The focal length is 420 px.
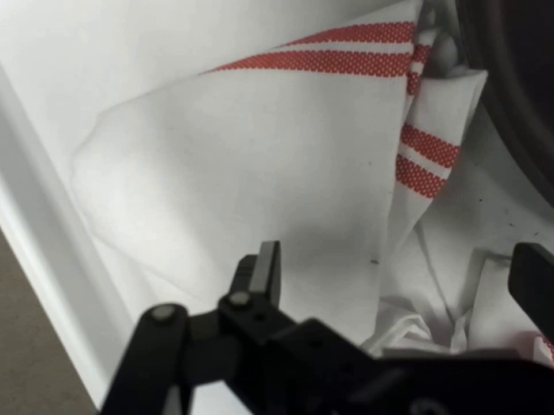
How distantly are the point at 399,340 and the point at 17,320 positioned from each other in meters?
1.102

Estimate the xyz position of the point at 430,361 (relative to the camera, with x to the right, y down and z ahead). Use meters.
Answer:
(0.035, 0.035, 0.094)

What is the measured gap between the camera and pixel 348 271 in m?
0.173

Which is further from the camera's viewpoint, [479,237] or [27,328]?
[27,328]

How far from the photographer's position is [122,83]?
0.238 metres

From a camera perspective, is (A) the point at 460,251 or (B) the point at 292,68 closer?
(B) the point at 292,68

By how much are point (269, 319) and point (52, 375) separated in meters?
1.185

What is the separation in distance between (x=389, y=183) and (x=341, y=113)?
0.034 m

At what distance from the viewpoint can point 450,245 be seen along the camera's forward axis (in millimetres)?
230

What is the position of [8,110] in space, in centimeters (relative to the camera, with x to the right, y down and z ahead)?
(-14.2, -5.2, 24.0)

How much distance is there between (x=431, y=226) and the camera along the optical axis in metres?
0.230

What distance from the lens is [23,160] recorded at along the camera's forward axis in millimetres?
234

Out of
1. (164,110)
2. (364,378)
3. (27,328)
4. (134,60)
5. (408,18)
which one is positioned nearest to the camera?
(364,378)

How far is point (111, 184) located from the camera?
8.24 inches

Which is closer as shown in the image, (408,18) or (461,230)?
(408,18)

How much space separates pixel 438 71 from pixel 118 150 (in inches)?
6.16

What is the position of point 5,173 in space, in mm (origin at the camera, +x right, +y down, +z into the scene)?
(-134, -17, 223)

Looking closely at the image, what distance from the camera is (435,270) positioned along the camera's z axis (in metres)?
0.234

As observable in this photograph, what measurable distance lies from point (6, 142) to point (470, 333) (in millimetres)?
266

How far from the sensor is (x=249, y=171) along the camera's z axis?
0.186m

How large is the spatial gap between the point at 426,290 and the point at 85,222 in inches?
7.74

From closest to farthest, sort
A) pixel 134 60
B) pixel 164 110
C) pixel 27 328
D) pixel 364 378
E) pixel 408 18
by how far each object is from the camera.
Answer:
1. pixel 364 378
2. pixel 408 18
3. pixel 164 110
4. pixel 134 60
5. pixel 27 328

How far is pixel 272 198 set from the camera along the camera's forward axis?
7.22 inches
